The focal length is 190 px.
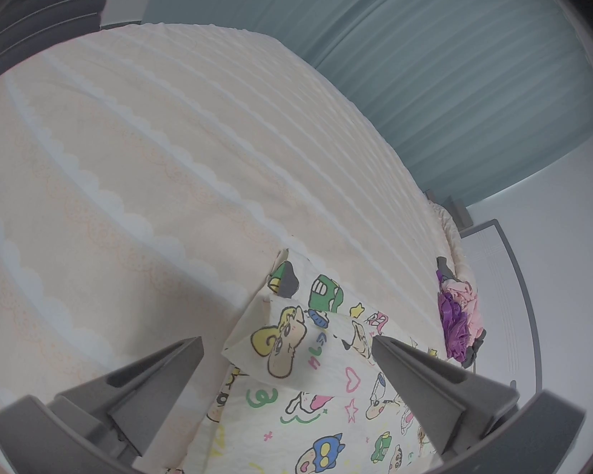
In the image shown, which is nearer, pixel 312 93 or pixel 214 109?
pixel 214 109

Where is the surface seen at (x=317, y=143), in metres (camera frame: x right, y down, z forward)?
(0.040, -0.176, 0.331)

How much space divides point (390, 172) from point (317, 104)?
1.202ft

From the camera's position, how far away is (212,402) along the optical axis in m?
0.086

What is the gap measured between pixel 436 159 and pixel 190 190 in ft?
5.612

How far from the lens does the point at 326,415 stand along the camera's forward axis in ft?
0.375

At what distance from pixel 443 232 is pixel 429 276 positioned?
32.40 inches

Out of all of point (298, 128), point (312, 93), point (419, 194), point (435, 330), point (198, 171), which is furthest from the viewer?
point (419, 194)

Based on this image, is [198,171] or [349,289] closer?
[198,171]

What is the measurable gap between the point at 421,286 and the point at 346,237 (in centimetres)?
30.8

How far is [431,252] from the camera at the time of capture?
61.5 cm

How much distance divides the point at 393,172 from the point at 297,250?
27.26 inches

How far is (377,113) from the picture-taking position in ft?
3.681

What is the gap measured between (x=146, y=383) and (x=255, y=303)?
0.095 metres

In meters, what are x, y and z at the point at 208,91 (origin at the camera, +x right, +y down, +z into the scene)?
(-0.122, -0.211, 0.209)

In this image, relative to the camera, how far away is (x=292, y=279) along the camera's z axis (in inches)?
6.13

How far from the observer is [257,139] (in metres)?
0.226

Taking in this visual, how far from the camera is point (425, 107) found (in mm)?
981

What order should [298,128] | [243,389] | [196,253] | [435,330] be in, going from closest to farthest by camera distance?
[243,389]
[196,253]
[298,128]
[435,330]

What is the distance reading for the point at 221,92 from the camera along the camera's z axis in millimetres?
226

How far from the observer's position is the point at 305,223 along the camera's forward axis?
8.35 inches

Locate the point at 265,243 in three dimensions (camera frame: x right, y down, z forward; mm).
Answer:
(-28, 6, 167)

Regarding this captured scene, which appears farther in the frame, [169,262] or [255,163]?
[255,163]
